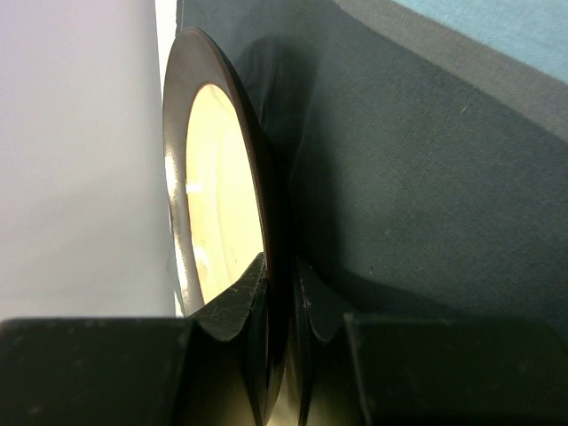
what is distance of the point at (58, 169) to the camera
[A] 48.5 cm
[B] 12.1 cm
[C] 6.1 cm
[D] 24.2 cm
[A]

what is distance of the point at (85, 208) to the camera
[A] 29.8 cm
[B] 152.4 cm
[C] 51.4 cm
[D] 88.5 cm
[C]

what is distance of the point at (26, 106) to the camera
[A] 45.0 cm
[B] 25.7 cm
[A]

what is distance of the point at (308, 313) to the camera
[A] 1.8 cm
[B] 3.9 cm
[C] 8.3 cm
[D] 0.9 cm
[C]

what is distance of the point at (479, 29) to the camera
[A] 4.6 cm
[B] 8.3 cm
[B]

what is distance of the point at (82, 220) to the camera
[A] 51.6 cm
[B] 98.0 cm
[A]

